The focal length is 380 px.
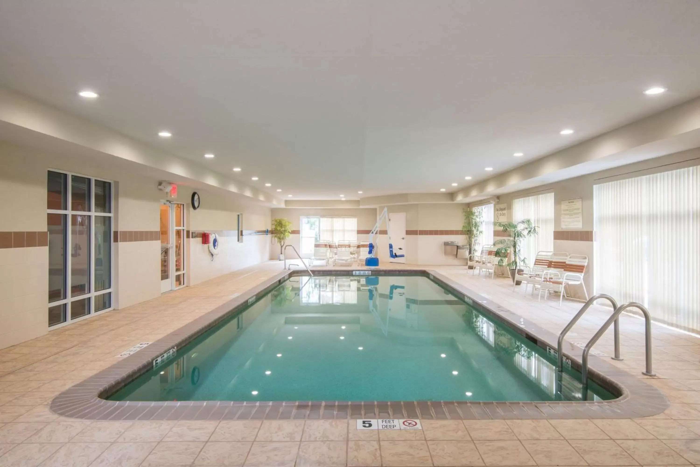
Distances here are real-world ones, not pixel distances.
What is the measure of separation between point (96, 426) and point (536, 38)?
3.70 metres

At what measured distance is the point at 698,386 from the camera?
290 cm

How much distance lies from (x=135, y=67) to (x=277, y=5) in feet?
4.67

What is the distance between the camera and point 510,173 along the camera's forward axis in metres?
7.89

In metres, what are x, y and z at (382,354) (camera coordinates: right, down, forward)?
(0.36, 1.37, 4.26)

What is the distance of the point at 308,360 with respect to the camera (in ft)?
13.3

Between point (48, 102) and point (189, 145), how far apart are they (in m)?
1.99

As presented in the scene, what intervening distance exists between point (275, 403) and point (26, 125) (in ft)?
10.8

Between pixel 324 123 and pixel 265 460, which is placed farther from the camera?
pixel 324 123

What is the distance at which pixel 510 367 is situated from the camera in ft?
12.4

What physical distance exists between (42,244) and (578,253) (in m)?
7.97

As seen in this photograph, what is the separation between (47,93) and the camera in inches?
130

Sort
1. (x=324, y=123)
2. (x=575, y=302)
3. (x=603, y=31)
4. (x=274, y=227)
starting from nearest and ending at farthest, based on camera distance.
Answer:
(x=603, y=31) < (x=324, y=123) < (x=575, y=302) < (x=274, y=227)

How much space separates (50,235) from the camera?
15.0 ft

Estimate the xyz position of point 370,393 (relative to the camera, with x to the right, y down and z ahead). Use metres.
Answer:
(0.18, 1.38, 3.25)

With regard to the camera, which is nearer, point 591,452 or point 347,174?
point 591,452

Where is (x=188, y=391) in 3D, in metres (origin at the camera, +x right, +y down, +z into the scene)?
(-1.39, 1.36, 3.24)

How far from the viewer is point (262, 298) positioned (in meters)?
7.14

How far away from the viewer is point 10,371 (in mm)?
3258

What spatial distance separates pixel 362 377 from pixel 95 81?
3457 mm

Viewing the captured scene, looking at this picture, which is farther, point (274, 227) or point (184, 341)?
point (274, 227)

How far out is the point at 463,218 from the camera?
42.0ft

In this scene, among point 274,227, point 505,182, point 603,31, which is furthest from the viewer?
point 274,227
